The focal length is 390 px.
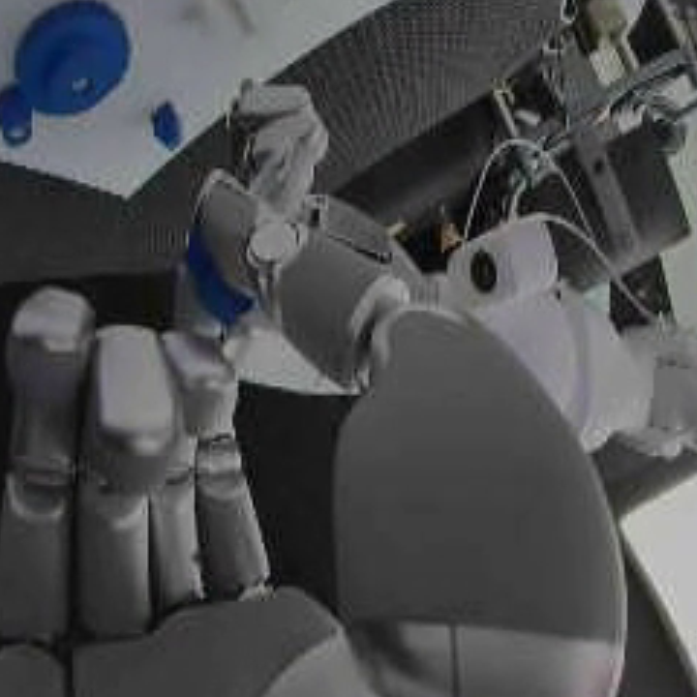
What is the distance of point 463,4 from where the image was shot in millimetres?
320

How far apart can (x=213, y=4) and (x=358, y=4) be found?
119 mm

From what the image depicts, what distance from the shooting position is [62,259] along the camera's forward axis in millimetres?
325

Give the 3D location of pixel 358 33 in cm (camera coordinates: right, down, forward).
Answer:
(1.7, -21.2, 29.3)

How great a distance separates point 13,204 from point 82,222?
3.43 inches

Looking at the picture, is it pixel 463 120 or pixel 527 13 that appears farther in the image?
pixel 463 120

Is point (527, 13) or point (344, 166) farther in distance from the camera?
point (344, 166)

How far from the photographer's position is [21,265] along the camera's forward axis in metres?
0.279

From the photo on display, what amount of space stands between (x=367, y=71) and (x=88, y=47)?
0.283m

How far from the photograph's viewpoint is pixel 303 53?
0.909ft

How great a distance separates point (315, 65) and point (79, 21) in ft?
0.705

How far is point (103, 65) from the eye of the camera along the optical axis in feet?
0.492

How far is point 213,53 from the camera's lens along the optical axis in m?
0.221

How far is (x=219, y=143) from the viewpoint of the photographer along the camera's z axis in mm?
333

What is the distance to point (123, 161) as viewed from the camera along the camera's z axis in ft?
0.857

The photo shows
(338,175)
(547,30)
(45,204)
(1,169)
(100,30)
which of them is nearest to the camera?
(100,30)

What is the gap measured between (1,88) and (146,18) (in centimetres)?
8.4

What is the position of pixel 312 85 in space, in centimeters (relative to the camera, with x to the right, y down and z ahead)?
(-2.7, -19.4, 33.1)

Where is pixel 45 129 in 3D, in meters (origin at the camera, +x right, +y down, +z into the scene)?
(-0.178, -0.112, 0.175)

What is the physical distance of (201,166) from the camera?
35.4 centimetres

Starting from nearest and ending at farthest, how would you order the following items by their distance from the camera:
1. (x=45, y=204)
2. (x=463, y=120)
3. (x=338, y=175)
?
(x=45, y=204) → (x=338, y=175) → (x=463, y=120)

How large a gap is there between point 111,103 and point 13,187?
0.090 meters

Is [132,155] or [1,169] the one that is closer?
[1,169]
